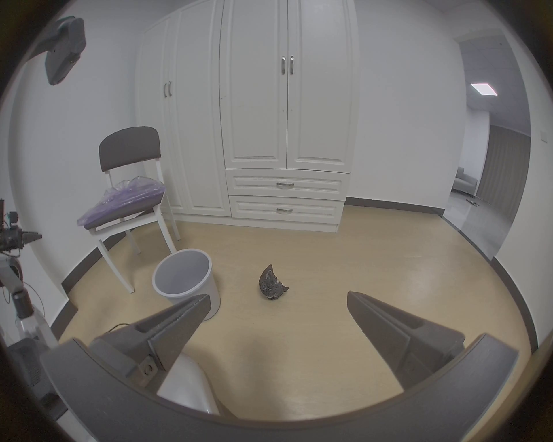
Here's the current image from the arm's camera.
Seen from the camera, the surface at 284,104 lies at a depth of 69 centimetres.
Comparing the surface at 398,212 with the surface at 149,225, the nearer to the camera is the surface at 149,225.
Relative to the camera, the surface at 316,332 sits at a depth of 49 centimetres.
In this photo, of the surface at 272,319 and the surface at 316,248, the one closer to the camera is the surface at 272,319.
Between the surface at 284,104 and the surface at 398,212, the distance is 157 centimetres.
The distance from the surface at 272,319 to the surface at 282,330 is 6 centimetres.
